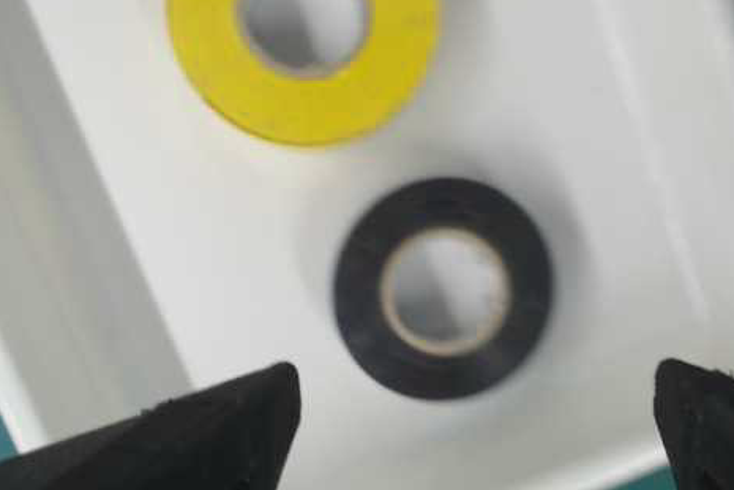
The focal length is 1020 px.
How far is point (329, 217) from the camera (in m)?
0.308
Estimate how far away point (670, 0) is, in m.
0.292
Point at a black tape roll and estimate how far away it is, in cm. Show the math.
Location: (468, 206)
Edge pixels: (442, 179), (442, 399)
Apparent size = 399 − 179 = 220 px
Real size ≈ 6.4 cm
Distance from the camera = focal length × real size ÷ apparent size = 1020 × 6.4 ÷ 220 = 29.7 cm
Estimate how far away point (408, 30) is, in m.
0.284
